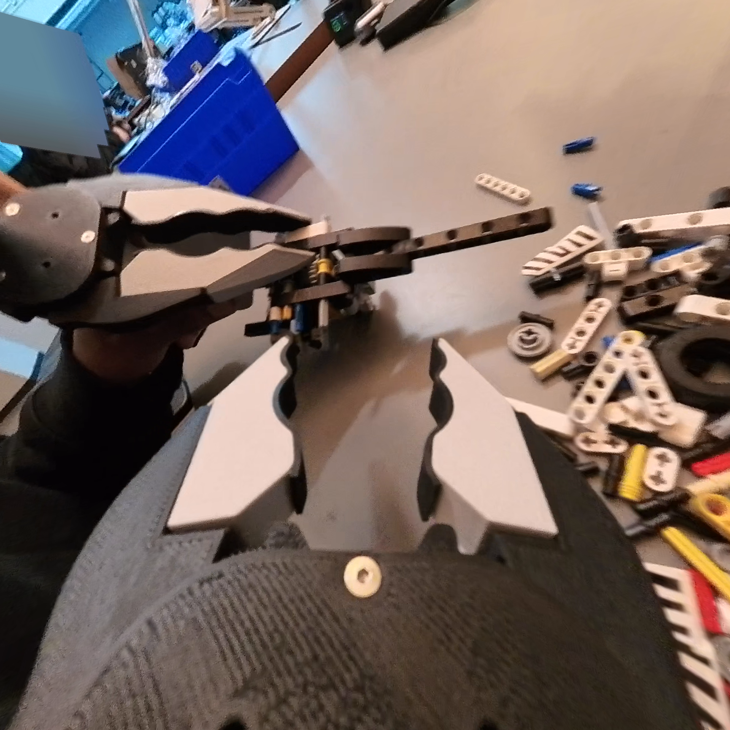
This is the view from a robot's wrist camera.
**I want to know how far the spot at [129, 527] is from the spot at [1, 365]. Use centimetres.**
Approx. 462 centimetres

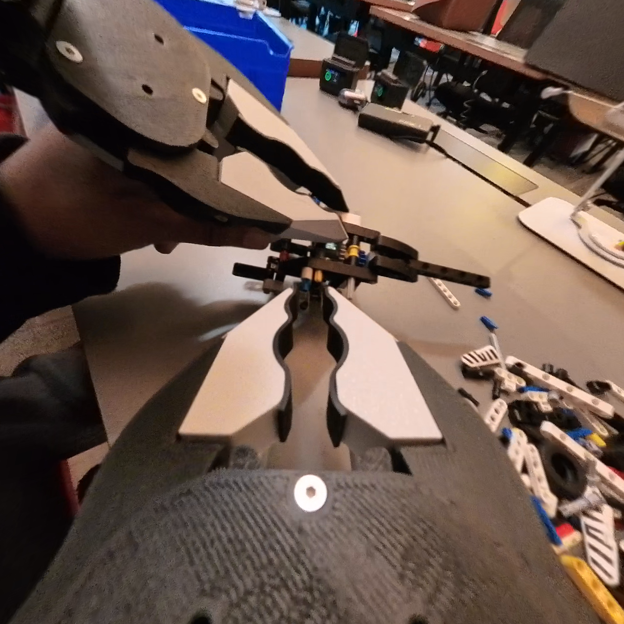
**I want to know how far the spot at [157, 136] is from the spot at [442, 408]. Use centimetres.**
Approx. 13 centimetres

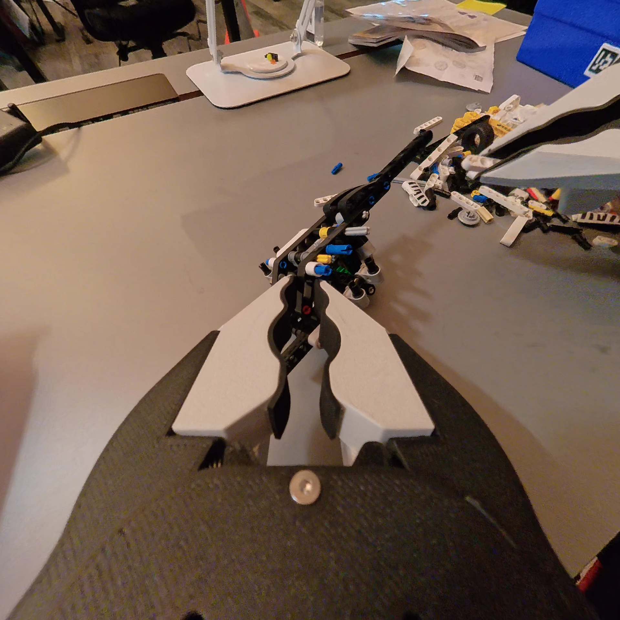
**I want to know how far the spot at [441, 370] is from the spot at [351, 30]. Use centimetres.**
Approx. 66 centimetres

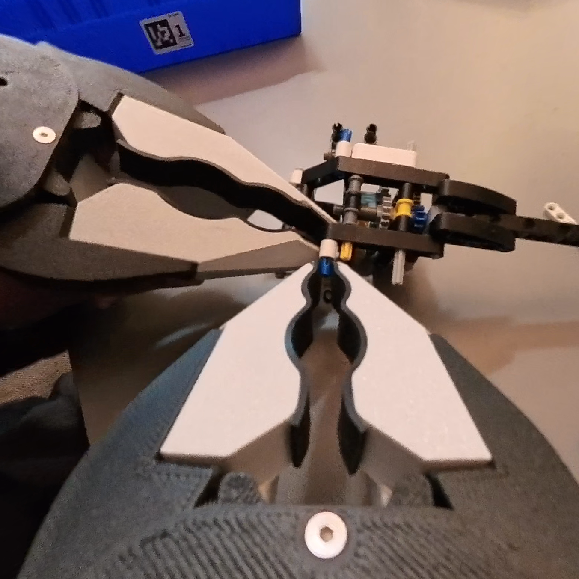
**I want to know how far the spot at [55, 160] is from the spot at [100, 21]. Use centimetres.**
Approx. 30 centimetres

